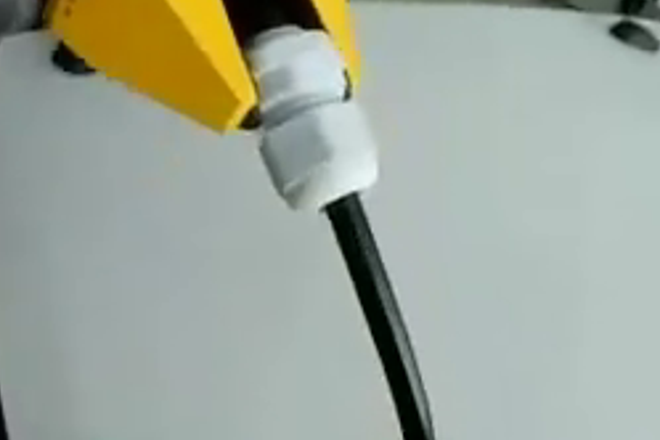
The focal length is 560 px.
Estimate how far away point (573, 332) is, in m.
0.364
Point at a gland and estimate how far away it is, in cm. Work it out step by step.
Location: (316, 131)
Endpoints: (258, 136), (353, 96)
Apparent size = √((353 - 258)² + (136 - 96)²) = 103 px
Physical size ≈ 1.8 cm
Depth = focal length · physical size / apparent size = 560 · 1.8 / 103 = 9.8 cm
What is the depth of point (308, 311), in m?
0.326
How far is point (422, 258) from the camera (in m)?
0.385
